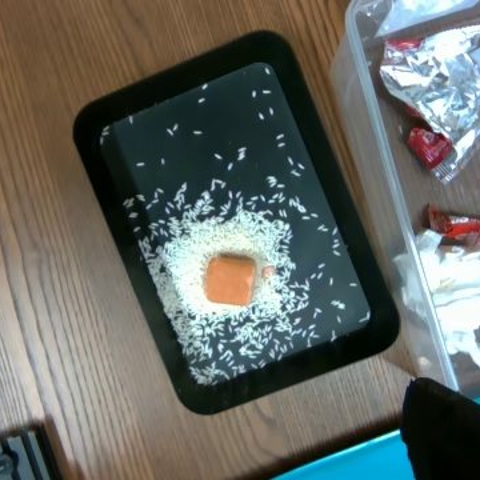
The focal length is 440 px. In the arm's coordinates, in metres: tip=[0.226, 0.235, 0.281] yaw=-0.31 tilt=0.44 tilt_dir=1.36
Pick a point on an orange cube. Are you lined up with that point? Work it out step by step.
Orange cube: at (231, 272)
Going straight down, the gripper lands at: (211, 277)
Offset right in the picture: about 0.016 m
Offset up in the picture: about 0.004 m
Picture right, in the arm's axes = (cos(yaw), sin(yaw)) = (cos(-0.31), sin(-0.31)) = (0.952, -0.305)
Picture up, in the arm's axes = (-sin(yaw), cos(yaw)) = (0.305, 0.952)
Move = offset right * picture right + offset up * picture up = 0.016 * (0.952, -0.305) + 0.004 * (0.305, 0.952) = (0.016, -0.001) m
New position = tip + move = (0.226, 0.235) + (0.016, -0.001) = (0.242, 0.234) m
Distance to move = sqrt(0.016^2 + (-0.001)^2) = 0.016 m
Lined up (within 0.02 m)? 0.016 < 0.02, so yes
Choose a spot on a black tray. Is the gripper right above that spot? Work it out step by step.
Black tray: at (260, 47)
Going straight down, the gripper lands at: (211, 277)
Offset right in the picture: about 0.040 m
Offset up in the picture: about 0.194 m
Picture right, in the arm's axes = (cos(yaw), sin(yaw)) = (cos(-0.31), sin(-0.31)) = (0.952, -0.305)
Picture up, in the arm's axes = (-sin(yaw), cos(yaw)) = (0.305, 0.952)
Move = offset right * picture right + offset up * picture up = 0.040 * (0.952, -0.305) + 0.194 * (0.305, 0.952) = (0.097, 0.172) m
New position = tip + move = (0.226, 0.235) + (0.097, 0.172) = (0.323, 0.407) m
Distance to move = sqrt(0.097^2 + 0.172^2) = 0.197 m
Lined up (within 0.02 m)? 0.197 >= 0.02, so no
